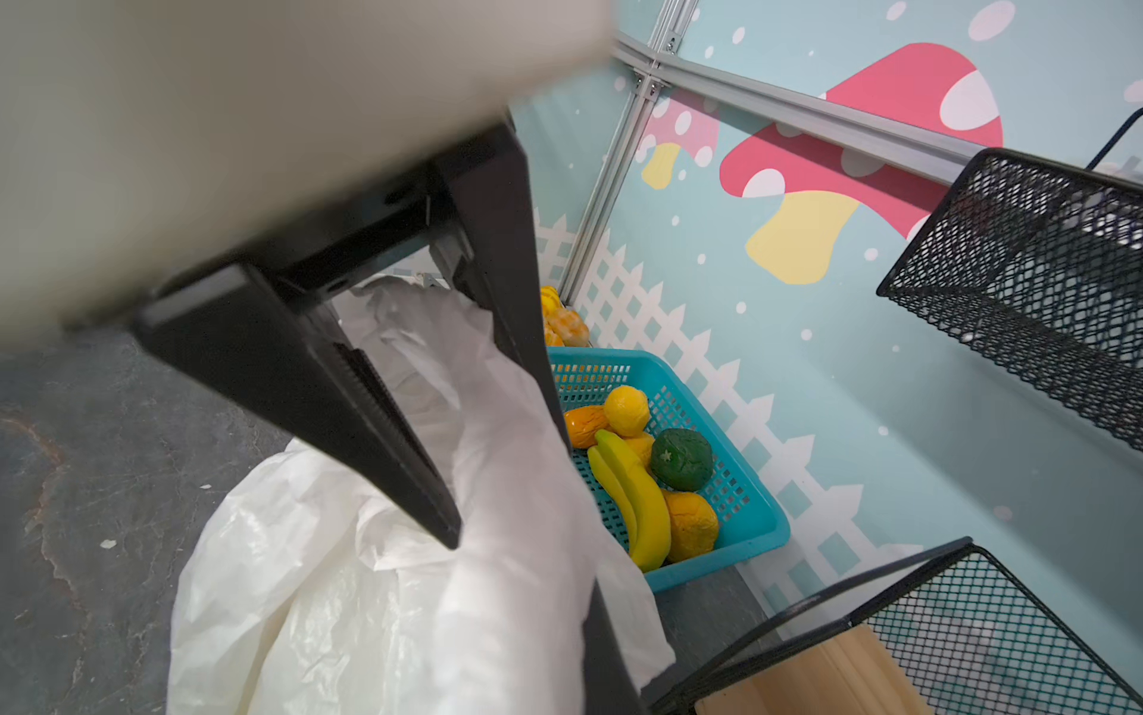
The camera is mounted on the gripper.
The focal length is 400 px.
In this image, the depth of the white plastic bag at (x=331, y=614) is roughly 4.5 inches.
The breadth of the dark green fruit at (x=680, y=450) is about 2.6 inches.
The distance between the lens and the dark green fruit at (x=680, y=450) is 17.2 inches.
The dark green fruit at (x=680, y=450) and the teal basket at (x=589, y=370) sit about 5.7 inches from each other.
